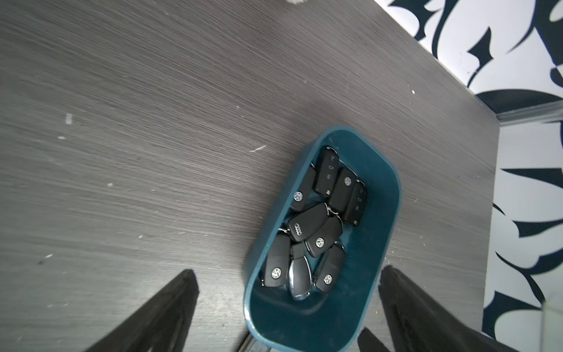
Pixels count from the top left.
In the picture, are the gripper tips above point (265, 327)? Yes
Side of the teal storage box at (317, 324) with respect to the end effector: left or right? Right
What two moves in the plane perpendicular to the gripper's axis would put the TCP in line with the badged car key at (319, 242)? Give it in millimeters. Right: 50 mm / down: 124 mm
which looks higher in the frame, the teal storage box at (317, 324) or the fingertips The fingertips
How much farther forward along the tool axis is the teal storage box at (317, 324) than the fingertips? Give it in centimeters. 8.9 cm
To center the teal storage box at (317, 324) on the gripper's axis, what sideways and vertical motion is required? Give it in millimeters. Right: 45 mm / down: 210 mm
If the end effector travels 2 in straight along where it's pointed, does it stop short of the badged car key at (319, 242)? Yes
